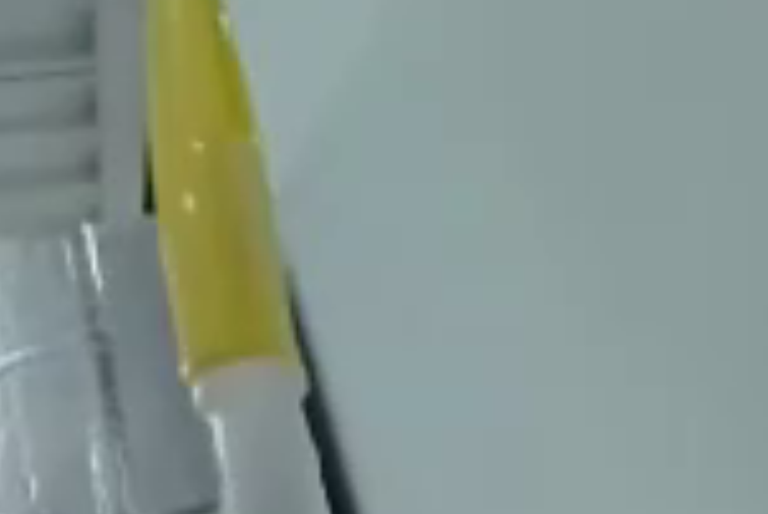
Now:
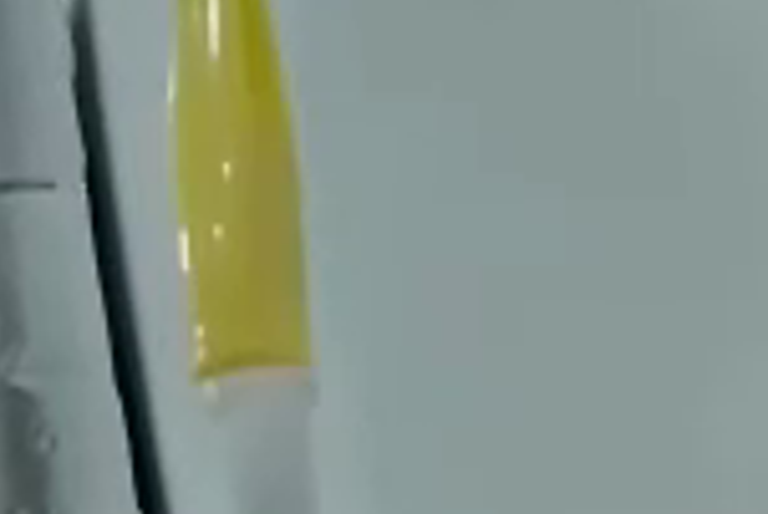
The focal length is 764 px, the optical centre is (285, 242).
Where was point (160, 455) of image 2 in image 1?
out of view
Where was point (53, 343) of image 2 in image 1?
out of view
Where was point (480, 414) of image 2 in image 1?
out of view
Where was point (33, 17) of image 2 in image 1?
hidden
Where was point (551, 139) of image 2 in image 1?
out of view
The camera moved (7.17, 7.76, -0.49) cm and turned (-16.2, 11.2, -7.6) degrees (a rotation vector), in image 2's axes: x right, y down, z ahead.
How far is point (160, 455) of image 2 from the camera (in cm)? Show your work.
In image 1: out of view, so can't triangulate
Depth ≈ 65.9 cm
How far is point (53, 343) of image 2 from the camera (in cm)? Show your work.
In image 1: out of view, so can't triangulate
Depth ≈ 65.7 cm
